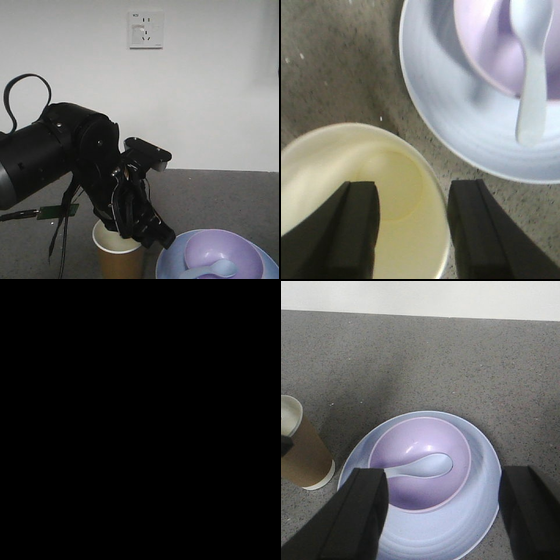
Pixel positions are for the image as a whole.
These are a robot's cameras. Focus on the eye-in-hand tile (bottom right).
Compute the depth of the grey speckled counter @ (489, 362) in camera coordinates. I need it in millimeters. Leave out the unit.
540

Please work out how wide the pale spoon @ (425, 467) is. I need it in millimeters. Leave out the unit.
26

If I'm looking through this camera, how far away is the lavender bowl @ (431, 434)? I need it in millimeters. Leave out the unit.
419

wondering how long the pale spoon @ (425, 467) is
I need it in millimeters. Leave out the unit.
87

